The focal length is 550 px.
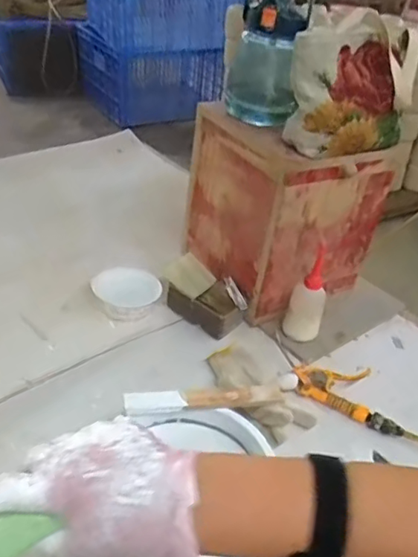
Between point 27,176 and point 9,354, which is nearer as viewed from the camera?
point 9,354

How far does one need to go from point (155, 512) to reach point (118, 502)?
0.021 metres

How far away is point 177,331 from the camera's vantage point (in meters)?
0.942

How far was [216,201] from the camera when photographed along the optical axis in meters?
0.960

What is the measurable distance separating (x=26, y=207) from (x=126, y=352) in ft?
1.512

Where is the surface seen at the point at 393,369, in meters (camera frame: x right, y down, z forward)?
(0.319, 0.156, 0.923)

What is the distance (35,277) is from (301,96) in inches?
21.62

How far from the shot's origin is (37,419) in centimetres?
75.4

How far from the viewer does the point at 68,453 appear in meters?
0.319

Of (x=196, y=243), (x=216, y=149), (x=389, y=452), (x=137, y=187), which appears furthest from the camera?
(x=137, y=187)

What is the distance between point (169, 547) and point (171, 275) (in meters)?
0.671

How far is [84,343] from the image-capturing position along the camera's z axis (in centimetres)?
87.9

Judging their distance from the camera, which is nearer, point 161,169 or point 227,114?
point 227,114

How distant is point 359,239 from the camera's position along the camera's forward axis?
99.5 centimetres

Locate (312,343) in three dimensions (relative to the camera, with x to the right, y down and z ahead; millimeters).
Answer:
(177, 113, 928)

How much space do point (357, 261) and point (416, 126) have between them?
1758 mm

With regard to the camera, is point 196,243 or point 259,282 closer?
point 259,282

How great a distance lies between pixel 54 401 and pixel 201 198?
43.7 cm

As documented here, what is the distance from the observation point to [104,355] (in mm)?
874

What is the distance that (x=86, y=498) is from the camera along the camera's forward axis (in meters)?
0.297

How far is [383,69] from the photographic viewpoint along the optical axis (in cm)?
77.7

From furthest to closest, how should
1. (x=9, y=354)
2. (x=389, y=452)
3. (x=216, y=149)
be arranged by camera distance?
(x=216, y=149)
(x=9, y=354)
(x=389, y=452)

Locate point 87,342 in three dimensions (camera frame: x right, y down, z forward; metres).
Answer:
(-0.195, 0.103, 0.881)
